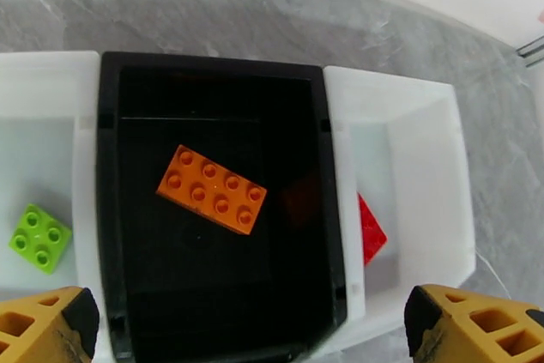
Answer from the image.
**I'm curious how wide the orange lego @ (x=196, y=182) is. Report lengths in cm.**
3.2 cm

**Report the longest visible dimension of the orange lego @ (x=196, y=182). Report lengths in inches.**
2.5 in

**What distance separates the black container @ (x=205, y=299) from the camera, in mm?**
218 mm

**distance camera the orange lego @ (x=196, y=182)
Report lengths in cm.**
21.4 cm

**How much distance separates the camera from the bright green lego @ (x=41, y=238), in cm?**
17.3 cm

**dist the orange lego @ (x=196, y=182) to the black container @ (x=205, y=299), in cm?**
8.0 cm

